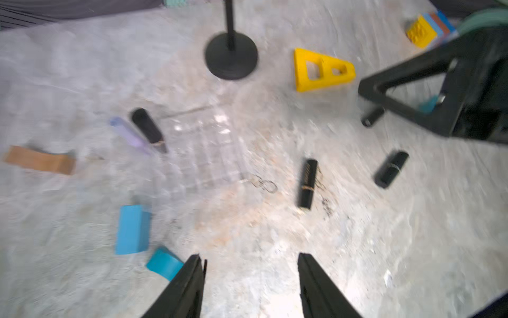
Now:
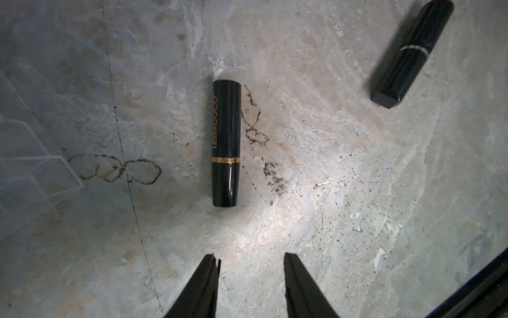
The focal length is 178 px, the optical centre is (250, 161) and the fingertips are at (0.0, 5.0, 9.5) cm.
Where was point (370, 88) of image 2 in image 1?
[374, 178]
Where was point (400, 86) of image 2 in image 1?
[388, 180]
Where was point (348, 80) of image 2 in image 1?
[363, 172]
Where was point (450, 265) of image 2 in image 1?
[441, 303]
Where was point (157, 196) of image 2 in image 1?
[273, 199]
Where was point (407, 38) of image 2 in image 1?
[390, 161]
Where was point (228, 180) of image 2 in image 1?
[309, 197]
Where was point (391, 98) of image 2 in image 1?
[385, 184]
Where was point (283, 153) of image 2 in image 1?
[332, 196]
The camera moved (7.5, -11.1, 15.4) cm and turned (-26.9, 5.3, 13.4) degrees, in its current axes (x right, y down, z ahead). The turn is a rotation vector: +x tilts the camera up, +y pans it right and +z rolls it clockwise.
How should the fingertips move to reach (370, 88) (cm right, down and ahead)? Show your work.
Match in image 1: (374, 178)
Lens distortion: small, but non-square pixels can throw off triangulation
Estimated depth ≈ 14.8 cm
Right of the camera ≈ 9.9 cm
Down from the camera ≈ -5.7 cm
From the fingertips = (right, down, depth) − fingertips = (9.9, -5.7, 14.8) − (0.0, 5.0, 9.5) = (9.9, -10.7, 5.3) cm
Is that point where the fingertips would close? no
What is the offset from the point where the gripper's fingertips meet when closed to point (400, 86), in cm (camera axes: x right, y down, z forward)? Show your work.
Match in image 1: (388, 180)
Lens distortion: small
Without the rotation = (388, 180) rotated by (26.9, -5.3, -13.4) degrees = (367, 62)
Shift in x = 367 − 400 = -33 px
Pixels from centre = 367 − 250 = 117 px
Depth = (focal length × move right − pixels from centre × move ahead) / shift = (178 × 7.5 − 117 × 15.4) / (-33) = (1335 − 1801.8) / (-33) = -466.8 / (-33) = 14.1 cm
Right of the camera ≈ 11.9 cm
Down from the camera ≈ -5.6 cm
From the fingertips = (right, down, depth) − fingertips = (11.9, -5.6, 14.1) − (0.0, 5.0, 9.5) = (11.9, -10.6, 4.6) cm
Is that point where the fingertips would close? no
